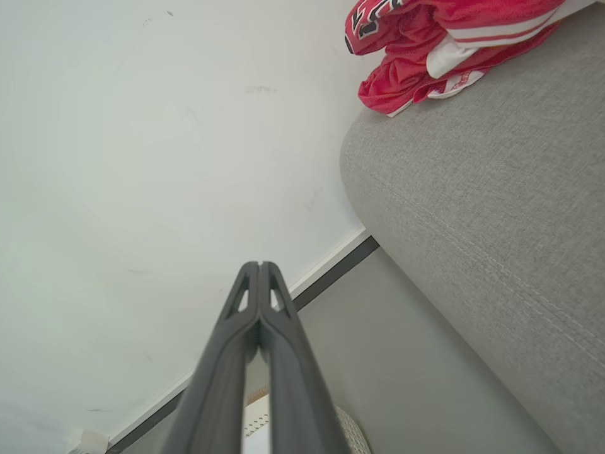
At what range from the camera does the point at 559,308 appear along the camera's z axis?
6.85 inches

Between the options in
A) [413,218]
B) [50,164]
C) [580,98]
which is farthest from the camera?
[50,164]

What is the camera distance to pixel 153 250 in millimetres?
595

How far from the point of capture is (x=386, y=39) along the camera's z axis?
0.313m

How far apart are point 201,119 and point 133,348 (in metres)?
0.580

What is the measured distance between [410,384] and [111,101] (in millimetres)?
673

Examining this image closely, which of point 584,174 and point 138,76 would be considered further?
point 138,76

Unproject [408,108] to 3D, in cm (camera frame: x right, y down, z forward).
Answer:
(10.8, -12.3, 34.4)

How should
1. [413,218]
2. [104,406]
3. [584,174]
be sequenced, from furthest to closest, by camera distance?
[104,406] > [413,218] > [584,174]

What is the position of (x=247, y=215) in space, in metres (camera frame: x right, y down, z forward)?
(-0.115, -0.023, 0.619)

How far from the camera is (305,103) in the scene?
55.2 centimetres

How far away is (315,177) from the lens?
2.039ft

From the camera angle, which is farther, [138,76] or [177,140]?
[177,140]

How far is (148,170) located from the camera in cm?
52.4

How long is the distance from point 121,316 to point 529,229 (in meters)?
0.742

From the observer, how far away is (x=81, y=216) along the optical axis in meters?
0.524

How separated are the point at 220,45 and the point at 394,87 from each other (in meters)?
0.295

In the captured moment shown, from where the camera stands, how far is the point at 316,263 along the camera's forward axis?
722mm

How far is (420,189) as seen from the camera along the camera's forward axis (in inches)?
11.24

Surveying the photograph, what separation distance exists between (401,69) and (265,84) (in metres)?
0.271

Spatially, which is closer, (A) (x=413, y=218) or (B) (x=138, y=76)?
(A) (x=413, y=218)

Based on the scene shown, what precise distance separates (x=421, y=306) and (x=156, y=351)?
2.072 feet

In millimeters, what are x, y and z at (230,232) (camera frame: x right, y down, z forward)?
(-153, 12, 626)
